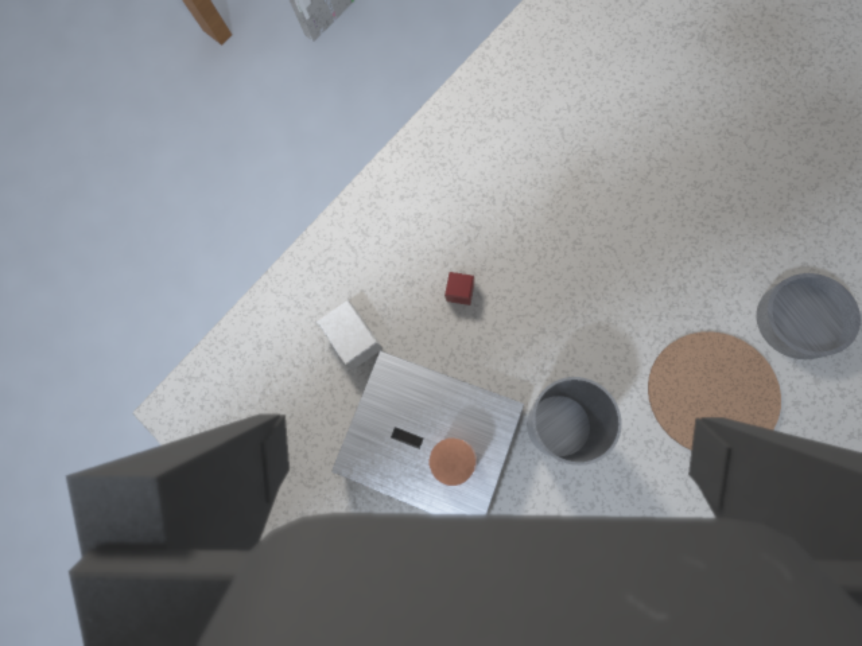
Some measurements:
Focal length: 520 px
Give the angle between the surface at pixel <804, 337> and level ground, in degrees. 0
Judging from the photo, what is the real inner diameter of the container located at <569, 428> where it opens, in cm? 5.0
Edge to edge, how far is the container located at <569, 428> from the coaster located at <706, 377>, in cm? 4.8
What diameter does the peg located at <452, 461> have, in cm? 3.0
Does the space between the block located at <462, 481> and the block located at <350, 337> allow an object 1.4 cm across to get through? no
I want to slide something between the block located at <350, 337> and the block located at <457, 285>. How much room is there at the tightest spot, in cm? 6.6
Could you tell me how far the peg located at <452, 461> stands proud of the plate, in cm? 4.3
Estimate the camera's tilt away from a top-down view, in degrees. 15
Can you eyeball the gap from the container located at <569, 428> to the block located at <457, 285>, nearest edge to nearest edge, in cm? 9.4
